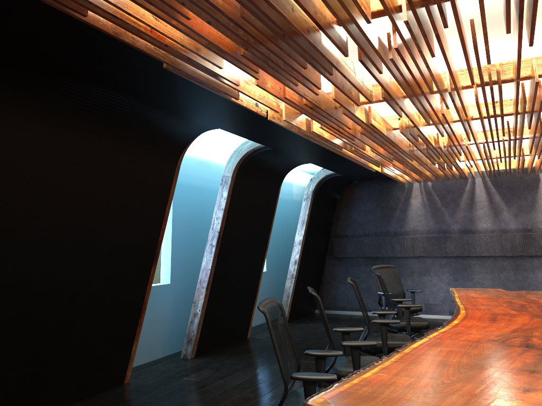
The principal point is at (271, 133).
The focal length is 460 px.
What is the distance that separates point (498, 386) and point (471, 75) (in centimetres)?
223

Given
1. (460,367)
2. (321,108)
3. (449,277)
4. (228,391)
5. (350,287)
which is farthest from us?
(350,287)

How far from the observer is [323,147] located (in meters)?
6.98

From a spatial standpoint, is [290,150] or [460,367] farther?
[290,150]

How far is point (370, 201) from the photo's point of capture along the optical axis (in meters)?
11.1

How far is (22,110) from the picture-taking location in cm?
400

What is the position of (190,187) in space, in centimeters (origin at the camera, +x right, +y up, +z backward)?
(-141, -96, -814)

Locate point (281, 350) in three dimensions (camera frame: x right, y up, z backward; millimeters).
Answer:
(78, -1553, -3322)

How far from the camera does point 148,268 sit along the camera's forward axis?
5.74m

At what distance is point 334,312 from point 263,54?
30.2ft

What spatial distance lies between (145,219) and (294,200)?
22.6 ft

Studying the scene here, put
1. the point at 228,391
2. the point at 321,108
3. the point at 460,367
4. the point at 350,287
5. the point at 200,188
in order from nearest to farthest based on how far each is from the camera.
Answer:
the point at 460,367 < the point at 321,108 < the point at 228,391 < the point at 200,188 < the point at 350,287

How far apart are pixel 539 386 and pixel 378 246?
831 cm

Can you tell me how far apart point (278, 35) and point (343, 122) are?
7.86 feet

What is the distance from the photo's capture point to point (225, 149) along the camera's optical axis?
9.34 m

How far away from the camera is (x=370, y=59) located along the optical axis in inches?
132

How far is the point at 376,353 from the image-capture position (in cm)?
528

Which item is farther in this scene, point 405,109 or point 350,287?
point 350,287

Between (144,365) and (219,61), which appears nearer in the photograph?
(219,61)

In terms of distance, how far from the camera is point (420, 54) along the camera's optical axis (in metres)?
3.28

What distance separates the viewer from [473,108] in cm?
575

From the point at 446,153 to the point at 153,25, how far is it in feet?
18.6

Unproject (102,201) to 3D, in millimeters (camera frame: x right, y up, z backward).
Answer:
(-1798, -723, -4950)
